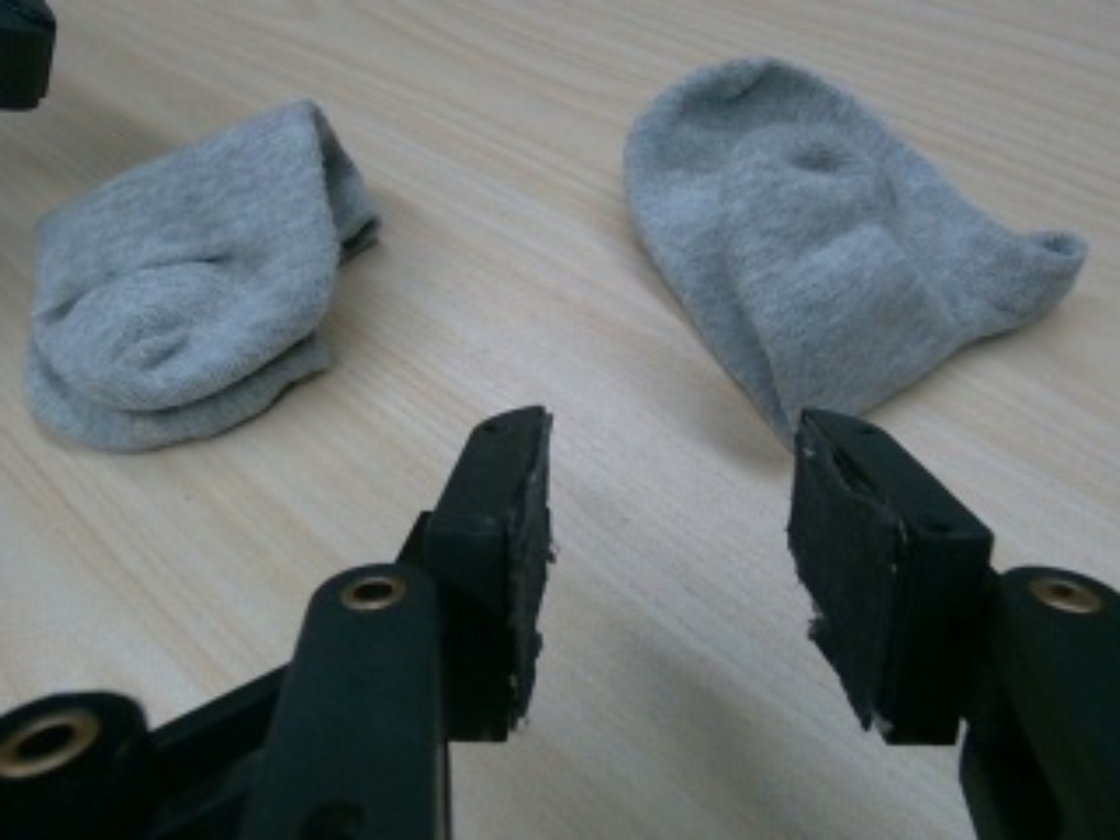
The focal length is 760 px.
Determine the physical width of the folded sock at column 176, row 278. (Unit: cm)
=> 8.7 cm
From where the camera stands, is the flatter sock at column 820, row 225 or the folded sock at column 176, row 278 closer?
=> the flatter sock
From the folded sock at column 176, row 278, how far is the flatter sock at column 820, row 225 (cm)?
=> 14.0 cm
